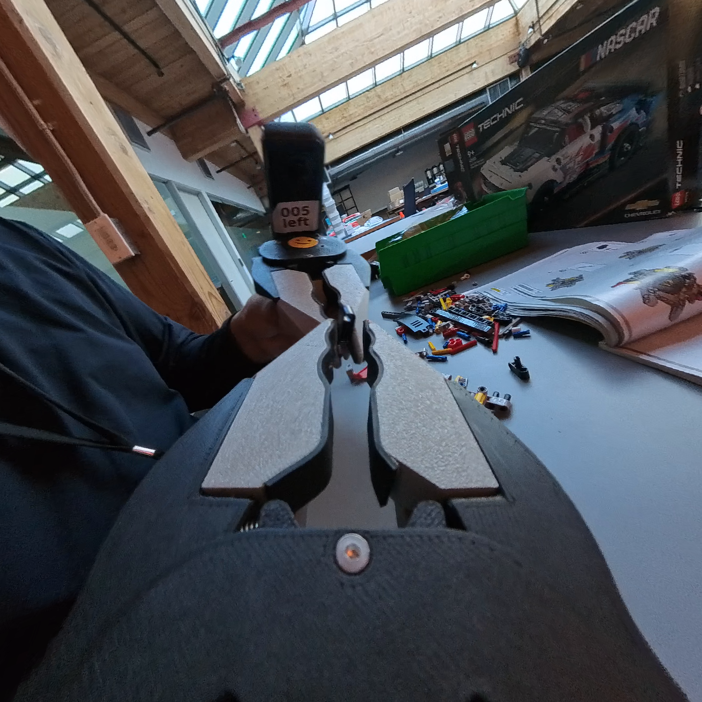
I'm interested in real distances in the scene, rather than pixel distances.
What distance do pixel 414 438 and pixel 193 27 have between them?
465.5cm

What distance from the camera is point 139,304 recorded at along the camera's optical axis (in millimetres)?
393

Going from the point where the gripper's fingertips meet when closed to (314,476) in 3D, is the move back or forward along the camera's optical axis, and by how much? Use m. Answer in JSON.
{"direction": "back", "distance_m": 0.082}

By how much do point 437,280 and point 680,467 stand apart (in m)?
0.494

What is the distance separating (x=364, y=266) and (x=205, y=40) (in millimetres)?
4766

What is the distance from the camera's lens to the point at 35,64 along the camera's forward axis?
707 mm

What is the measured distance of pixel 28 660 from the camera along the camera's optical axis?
0.155m

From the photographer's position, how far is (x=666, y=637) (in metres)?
0.104

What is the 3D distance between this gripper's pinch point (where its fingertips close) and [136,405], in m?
0.262

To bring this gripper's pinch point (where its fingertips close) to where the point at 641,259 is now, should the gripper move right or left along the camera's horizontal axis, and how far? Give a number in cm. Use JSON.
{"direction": "right", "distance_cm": 27.6}

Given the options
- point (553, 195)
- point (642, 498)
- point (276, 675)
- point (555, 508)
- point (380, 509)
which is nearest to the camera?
point (276, 675)

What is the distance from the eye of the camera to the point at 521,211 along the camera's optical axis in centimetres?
53.2

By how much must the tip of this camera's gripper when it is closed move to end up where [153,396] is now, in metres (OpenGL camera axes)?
(-0.212, -0.062, -0.163)

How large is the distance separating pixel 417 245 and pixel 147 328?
1.516ft

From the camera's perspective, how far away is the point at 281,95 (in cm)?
441.7

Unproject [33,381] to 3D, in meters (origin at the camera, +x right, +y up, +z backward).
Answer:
(-0.241, -0.023, -0.224)

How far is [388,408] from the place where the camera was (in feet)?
0.277

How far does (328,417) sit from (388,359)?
0.114ft

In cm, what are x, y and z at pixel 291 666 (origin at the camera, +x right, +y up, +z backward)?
(-0.8, -4.1, -3.9)

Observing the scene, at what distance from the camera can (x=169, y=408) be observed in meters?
0.324

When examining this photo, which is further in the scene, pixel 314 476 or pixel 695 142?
pixel 695 142

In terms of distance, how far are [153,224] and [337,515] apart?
39.03 inches

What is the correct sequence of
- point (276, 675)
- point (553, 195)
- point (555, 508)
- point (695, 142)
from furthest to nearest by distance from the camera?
1. point (553, 195)
2. point (695, 142)
3. point (555, 508)
4. point (276, 675)

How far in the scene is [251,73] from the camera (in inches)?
179.84

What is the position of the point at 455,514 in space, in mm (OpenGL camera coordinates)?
(21, -33, -60)

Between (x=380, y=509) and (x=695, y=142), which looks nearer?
(x=380, y=509)

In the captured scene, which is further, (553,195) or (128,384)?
(553,195)
